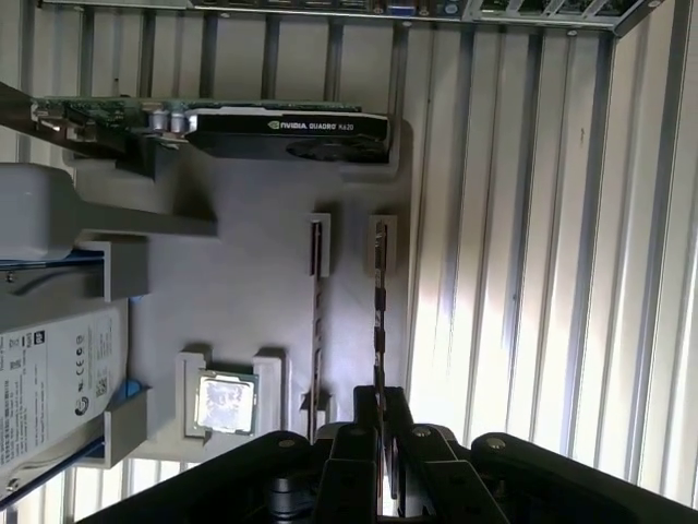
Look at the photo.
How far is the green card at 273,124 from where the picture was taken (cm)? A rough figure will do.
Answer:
18 cm
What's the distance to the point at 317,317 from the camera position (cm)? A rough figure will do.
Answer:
26 cm
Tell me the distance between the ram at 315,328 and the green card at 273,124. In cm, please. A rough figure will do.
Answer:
12 cm
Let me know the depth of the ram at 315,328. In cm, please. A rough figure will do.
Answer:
26 cm
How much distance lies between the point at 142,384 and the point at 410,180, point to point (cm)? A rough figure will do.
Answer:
21 cm
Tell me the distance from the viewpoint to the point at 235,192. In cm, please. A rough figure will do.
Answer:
26 cm
